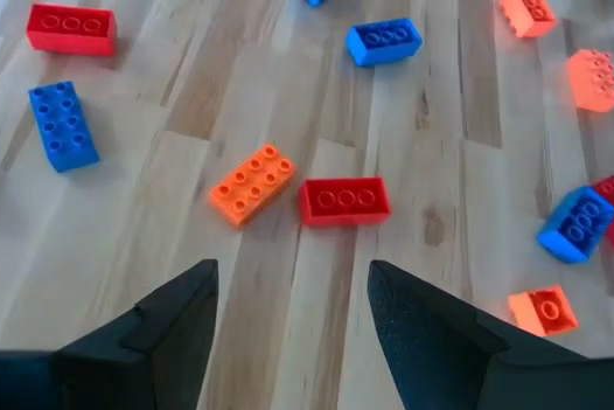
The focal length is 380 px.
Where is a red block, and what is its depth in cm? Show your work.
Location: (339, 200)
Opposite edges: (300, 203), (387, 201)
Size in pixels = sqrt((387 - 300)^2 + (203 - 201)^2) = 87 px
Real size: about 6.7 cm
Depth = focal length * real size / size in pixels = 380 * 6.7 / 87 = 29.3 cm
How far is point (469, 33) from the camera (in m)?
0.411
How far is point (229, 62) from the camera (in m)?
0.344
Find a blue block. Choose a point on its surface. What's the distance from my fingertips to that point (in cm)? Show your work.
Where the fingertips would meet: at (300, 279), depth: about 11.0 cm
Blue block: at (71, 153), depth: about 26.8 cm
Ahead = object depth - fingertip depth = 26.8 - 11.0 = 15.8 cm
Right of the fingertips: about -14.8 cm
Down from the fingertips: about -6.2 cm
Total distance = sqrt(ahead^2 + right^2 + down^2) = sqrt(15.8^2 + (-14.8)^2 + (-6.2)^2) = 22.5 cm
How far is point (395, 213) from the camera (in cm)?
31.3
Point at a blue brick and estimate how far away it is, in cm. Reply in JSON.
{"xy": [570, 235], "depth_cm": 30.2}
